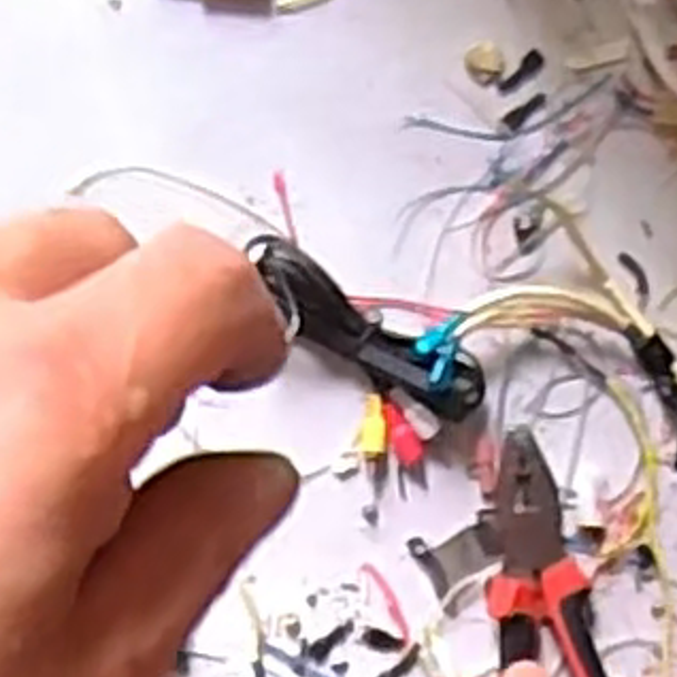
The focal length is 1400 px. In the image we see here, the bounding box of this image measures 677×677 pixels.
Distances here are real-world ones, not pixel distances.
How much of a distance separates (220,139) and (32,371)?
0.470 m

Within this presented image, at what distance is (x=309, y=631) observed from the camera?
0.638 meters

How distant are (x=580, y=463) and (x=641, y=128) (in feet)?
0.512

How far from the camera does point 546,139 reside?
2.091 feet

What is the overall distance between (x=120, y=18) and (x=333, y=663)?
310 mm

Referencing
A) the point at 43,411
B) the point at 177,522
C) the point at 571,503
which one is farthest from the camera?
the point at 571,503

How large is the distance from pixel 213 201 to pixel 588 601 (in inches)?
9.82

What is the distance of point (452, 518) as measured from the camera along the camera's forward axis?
0.636m

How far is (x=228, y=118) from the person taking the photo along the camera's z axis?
2.107ft

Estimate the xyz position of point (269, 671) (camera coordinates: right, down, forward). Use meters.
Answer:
(-0.031, 0.152, 0.637)

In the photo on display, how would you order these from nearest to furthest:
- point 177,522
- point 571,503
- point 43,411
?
point 43,411, point 177,522, point 571,503

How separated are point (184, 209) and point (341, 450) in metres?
0.130

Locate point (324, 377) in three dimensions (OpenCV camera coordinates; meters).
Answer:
(-0.006, 0.018, 0.632)

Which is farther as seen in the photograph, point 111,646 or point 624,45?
point 624,45

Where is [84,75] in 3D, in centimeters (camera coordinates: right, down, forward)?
(-11.6, -12.0, 64.0)

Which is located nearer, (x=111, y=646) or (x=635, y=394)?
(x=111, y=646)

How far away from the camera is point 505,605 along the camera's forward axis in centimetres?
61.8

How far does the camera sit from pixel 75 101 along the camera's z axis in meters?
0.640

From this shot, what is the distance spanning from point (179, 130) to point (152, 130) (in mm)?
13

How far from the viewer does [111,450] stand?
185 mm

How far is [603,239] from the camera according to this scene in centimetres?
63.9

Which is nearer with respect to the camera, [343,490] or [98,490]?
[98,490]

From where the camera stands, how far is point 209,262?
0.214 m
